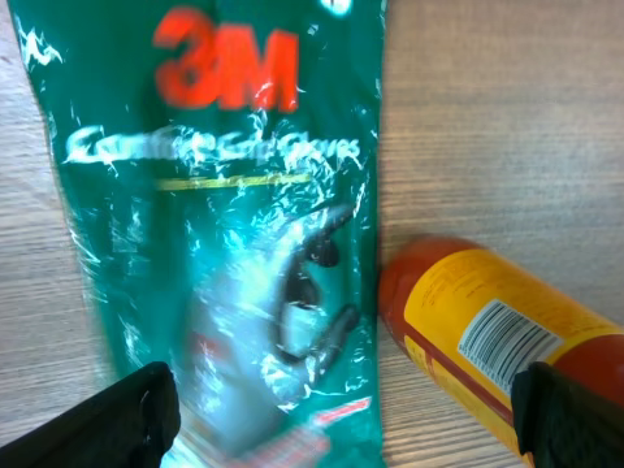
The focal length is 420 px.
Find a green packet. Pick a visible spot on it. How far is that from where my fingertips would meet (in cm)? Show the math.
Where the fingertips would meet: pixel (348, 384), depth ≈ 9.5 cm
Green packet: pixel (208, 98), depth ≈ 17.6 cm
Forward = object depth - fingertip depth = 17.6 - 9.5 = 8.1 cm
Right of the fingertips ≈ -5.9 cm
Down from the fingertips ≈ -9.1 cm
Straight-line distance = sqrt(forward^2 + right^2 + down^2) = sqrt(8.1^2 + (-5.9)^2 + (-9.1)^2) = 13.5 cm
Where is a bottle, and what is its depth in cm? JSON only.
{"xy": [479, 320], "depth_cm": 13.5}
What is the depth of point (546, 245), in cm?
24.0
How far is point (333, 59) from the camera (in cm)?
18.4
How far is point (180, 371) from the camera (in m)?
0.198
